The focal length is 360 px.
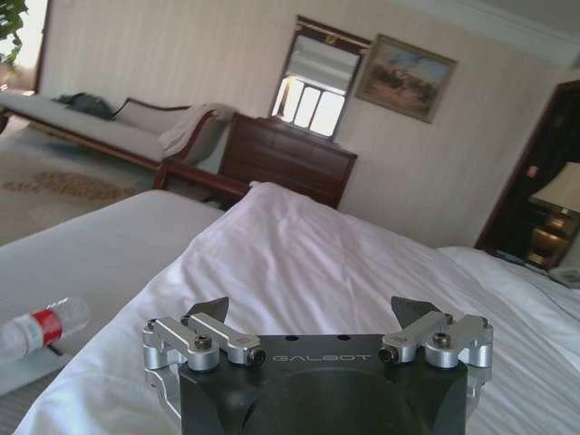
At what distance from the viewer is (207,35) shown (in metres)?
3.440

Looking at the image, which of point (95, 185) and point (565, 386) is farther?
point (95, 185)

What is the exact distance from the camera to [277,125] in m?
3.201

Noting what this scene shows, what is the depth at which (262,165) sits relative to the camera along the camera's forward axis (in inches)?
128.13

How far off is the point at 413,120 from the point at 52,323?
3540mm

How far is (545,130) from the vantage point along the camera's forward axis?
335.6 cm

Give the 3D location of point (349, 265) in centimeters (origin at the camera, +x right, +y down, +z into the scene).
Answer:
(16.3, 12.4, 102.2)

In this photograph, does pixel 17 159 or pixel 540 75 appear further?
pixel 540 75

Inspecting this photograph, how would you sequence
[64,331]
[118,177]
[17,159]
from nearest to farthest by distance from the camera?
[64,331], [17,159], [118,177]

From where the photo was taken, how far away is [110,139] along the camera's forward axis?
3.010m

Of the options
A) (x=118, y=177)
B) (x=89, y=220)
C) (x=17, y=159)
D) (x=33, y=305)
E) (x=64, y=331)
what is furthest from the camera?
(x=118, y=177)

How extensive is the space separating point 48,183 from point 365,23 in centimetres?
300.2

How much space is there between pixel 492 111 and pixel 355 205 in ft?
5.252

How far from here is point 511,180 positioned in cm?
351.6

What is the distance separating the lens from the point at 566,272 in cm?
217.7

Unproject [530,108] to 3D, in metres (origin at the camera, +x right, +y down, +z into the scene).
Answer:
(2.306, -1.106, 3.438)

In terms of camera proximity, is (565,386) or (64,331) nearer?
(64,331)

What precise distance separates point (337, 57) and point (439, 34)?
38.38 inches

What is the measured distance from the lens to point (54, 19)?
3.464 meters

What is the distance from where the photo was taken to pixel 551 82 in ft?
11.083

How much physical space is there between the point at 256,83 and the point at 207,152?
85.8 cm

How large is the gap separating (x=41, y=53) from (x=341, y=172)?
322.3cm

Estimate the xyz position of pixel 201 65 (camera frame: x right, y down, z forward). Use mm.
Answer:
(-893, -1544, 3506)
